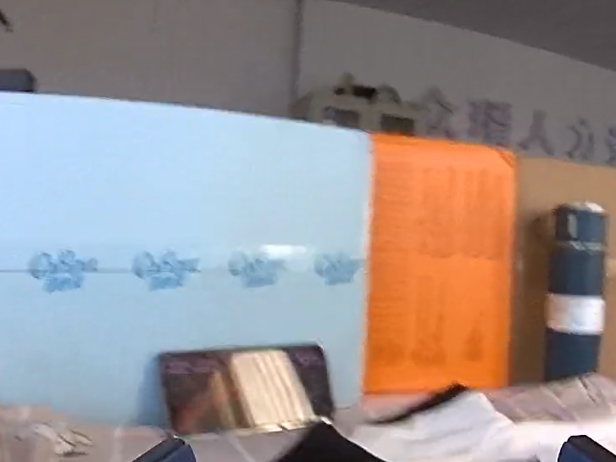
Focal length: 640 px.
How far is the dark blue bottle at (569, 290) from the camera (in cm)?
74.3
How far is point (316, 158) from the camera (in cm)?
58.5
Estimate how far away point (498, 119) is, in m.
4.82
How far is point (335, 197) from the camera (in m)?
0.60
